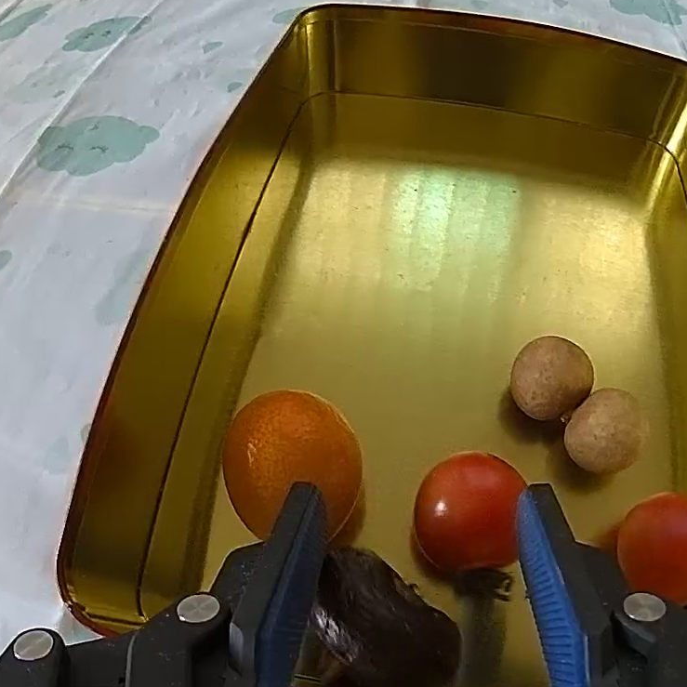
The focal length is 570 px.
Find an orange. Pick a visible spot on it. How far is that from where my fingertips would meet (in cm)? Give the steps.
Where the fingertips would meet: pixel (421, 502), depth ≈ 13.1 cm
Orange: pixel (284, 436), depth ≈ 13.1 cm
Ahead = object depth − fingertip depth = 13.1 − 13.1 = 0.0 cm
Right of the fingertips ≈ -3.2 cm
Down from the fingertips ≈ -1.5 cm
Straight-line distance = √(ahead² + right² + down²) = √(0.0² + (-3.2)² + (-1.5)²) = 3.5 cm
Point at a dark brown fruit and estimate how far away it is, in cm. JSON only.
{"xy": [388, 638], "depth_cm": 10.7}
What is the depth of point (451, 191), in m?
0.219
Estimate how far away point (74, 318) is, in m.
0.181
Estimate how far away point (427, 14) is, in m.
0.205
